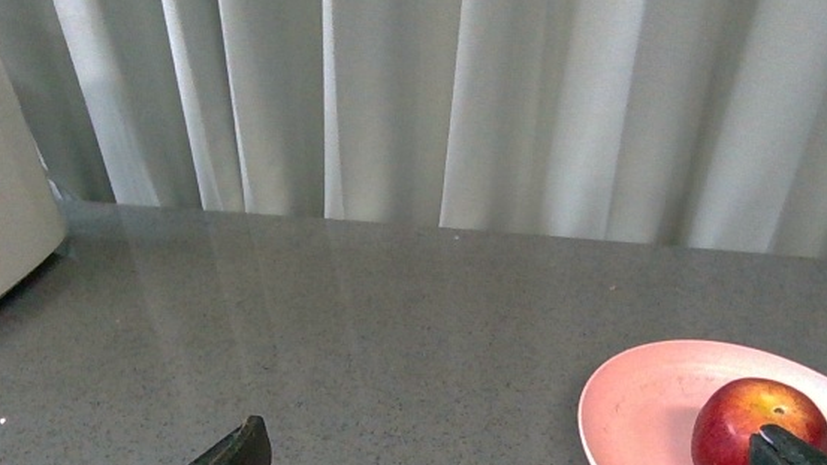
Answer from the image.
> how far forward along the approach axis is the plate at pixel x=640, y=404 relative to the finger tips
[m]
0.295
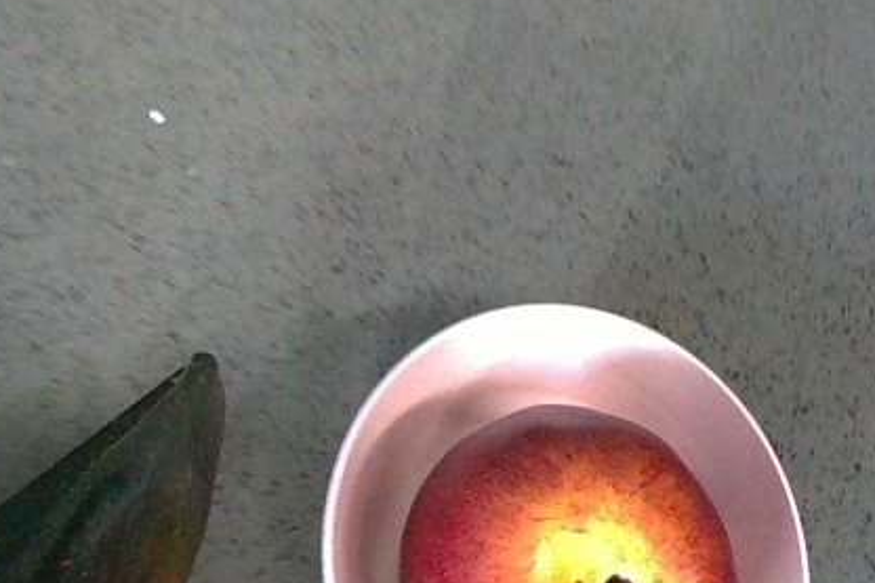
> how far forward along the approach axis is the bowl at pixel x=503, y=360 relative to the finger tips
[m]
0.099
